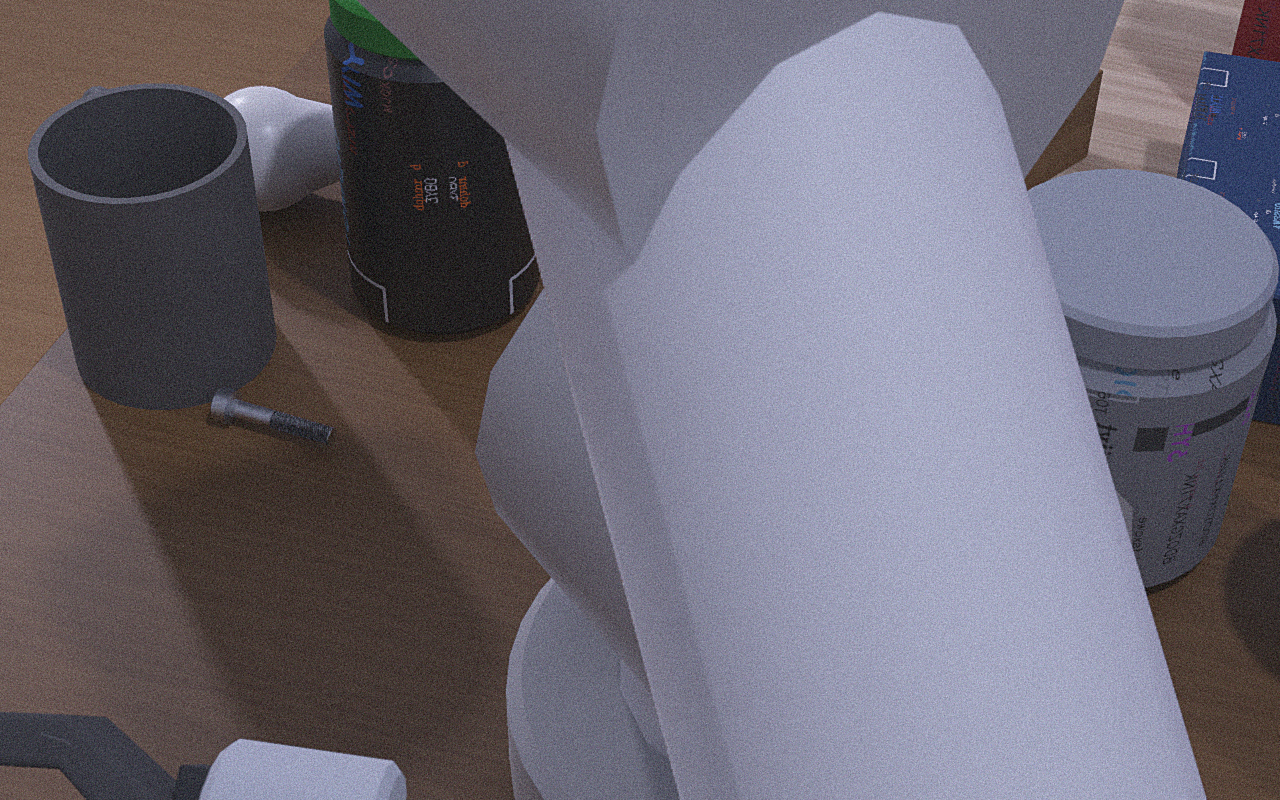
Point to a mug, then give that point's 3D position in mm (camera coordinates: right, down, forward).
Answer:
(159, 257), at (-146, -43, 600)

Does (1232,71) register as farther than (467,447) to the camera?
Yes

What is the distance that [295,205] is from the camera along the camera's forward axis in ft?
2.377

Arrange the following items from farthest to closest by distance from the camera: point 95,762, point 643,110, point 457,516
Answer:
point 457,516, point 95,762, point 643,110

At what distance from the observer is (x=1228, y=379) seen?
1.737 ft

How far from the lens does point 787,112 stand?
297 millimetres

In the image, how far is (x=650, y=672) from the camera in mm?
318

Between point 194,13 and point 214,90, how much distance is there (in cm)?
17.2

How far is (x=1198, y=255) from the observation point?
1.768 feet

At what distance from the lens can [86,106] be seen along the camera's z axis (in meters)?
0.627

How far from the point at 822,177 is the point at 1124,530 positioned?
7.9 cm

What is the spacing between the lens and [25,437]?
0.629 metres

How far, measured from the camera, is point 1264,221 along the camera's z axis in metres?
0.636

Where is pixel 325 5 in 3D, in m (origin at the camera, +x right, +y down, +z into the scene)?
(-0.368, -0.461, 2.307)

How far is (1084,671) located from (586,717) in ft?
0.735

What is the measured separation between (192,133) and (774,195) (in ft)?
1.272

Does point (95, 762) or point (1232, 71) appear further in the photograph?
point (1232, 71)

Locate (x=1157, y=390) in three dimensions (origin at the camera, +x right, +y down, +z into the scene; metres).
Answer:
(0.138, -0.003, 0.525)
